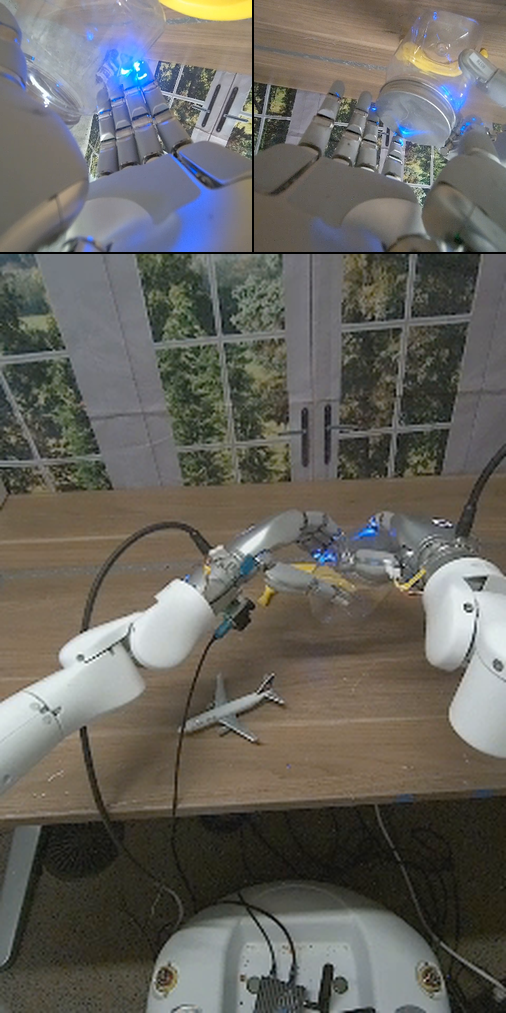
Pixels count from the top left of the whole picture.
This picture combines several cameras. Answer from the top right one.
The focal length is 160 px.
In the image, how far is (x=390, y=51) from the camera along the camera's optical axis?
35.2 cm

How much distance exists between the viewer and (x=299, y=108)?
67.3 centimetres

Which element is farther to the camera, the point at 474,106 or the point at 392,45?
the point at 474,106

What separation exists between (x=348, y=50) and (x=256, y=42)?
23.9cm

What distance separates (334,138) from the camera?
643 millimetres

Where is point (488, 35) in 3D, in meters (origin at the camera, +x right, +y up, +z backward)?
(0.189, 0.144, -0.267)

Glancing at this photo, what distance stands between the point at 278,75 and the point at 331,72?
232mm

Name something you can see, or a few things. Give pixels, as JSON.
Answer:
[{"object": "silver lid", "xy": [414, 113]}]

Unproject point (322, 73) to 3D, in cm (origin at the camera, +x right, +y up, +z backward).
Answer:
(-17.4, 14.9, -49.9)

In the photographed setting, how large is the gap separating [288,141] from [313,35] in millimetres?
439

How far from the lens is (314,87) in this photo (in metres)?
0.619

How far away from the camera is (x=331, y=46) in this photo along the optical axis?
1.235 feet

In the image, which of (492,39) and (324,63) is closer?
(492,39)

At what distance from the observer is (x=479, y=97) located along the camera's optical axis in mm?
468

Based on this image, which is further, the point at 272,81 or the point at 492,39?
the point at 272,81

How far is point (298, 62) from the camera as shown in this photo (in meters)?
0.470

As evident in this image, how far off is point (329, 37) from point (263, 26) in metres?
0.138

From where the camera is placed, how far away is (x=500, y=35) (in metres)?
0.263
